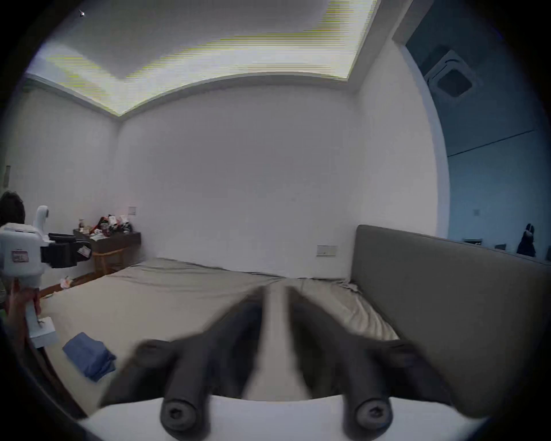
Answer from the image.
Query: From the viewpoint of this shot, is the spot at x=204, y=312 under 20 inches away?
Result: No
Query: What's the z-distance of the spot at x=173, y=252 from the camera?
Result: Approximately 148.2 centimeters
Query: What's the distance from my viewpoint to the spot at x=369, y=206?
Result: Approximately 119.4 centimeters
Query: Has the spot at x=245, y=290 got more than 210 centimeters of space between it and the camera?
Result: No
